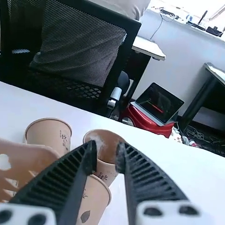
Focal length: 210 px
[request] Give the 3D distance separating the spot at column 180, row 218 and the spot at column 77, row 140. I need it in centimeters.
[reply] It's about 35.6 centimeters.
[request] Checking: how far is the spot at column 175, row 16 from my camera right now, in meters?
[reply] I'd estimate 1.723 meters.
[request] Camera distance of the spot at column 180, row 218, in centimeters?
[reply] Somewhere near 7.3 centimeters.
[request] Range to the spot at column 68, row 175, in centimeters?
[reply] The camera is 9.9 centimeters from the spot at column 68, row 175.
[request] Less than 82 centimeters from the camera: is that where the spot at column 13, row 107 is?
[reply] Yes
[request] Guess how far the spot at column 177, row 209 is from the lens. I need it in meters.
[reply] Its depth is about 0.077 meters.
